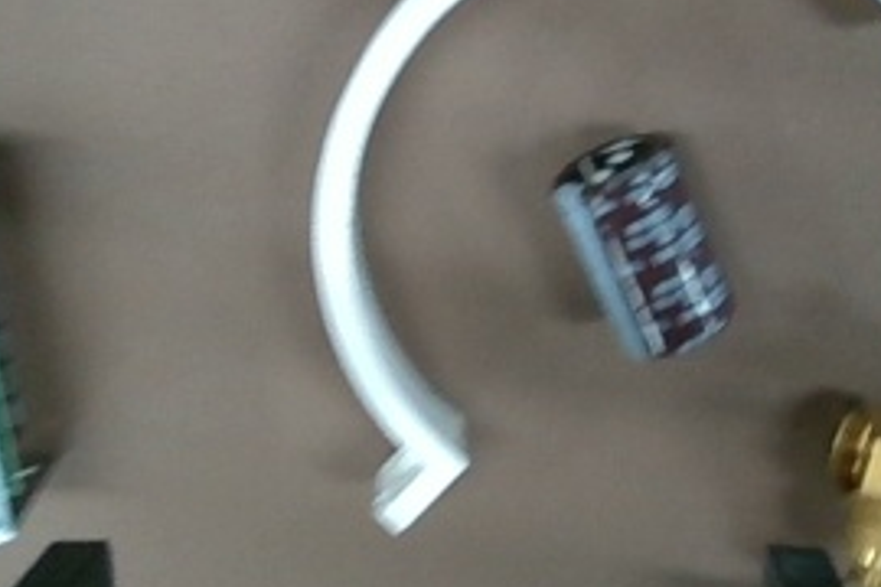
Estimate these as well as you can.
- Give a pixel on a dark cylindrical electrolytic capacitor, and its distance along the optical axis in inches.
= x=644, y=249, 11.4 inches
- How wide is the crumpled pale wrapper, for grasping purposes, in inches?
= No crumpled pale wrapper in this image.
